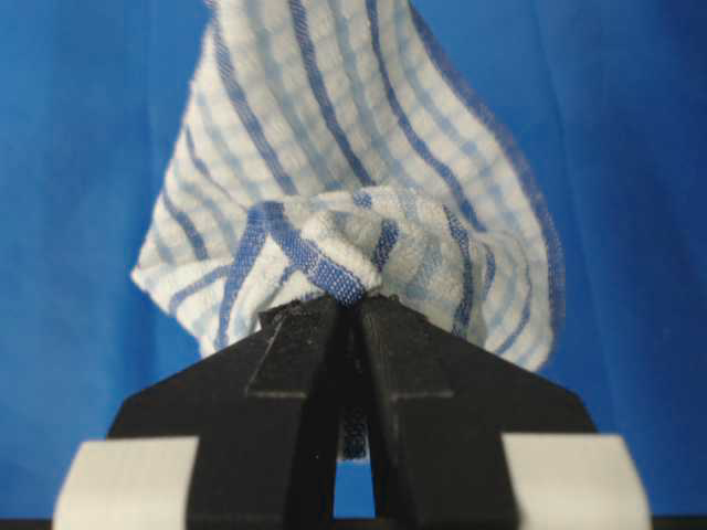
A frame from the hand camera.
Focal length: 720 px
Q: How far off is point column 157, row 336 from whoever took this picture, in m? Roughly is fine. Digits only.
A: 0.45
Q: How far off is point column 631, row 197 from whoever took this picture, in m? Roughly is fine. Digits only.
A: 0.44
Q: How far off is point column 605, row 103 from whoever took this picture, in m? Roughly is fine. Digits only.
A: 0.45
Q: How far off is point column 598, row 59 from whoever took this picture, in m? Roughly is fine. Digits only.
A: 0.46
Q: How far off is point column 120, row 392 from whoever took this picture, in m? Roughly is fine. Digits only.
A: 0.44
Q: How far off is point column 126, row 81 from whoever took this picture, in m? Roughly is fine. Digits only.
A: 0.49
